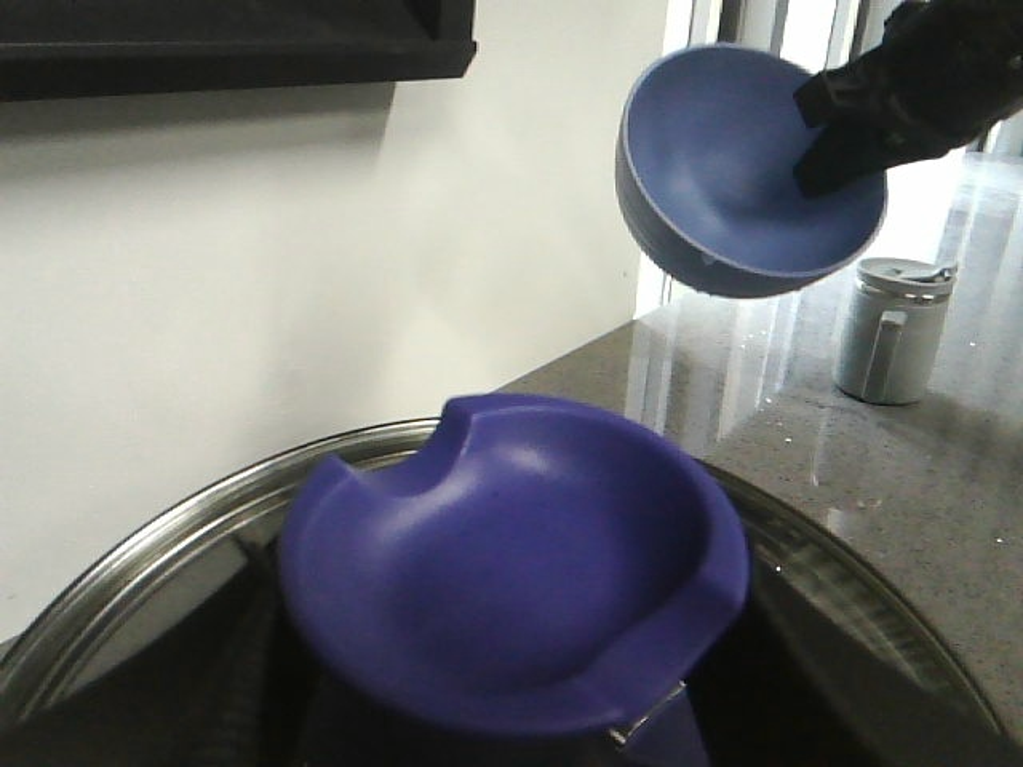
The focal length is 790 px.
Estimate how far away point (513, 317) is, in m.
0.74
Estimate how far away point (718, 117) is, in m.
0.44
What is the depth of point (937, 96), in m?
0.37
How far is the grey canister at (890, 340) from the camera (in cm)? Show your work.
True size: about 14.0 cm
Opposite edges: (876, 402), (909, 261)
Size in pixels = sqrt((909 - 876)^2 + (402 - 261)^2) = 145 px
Distance = focal length * true size / size in pixels = 790 * 14.0 / 145 = 76.3 cm
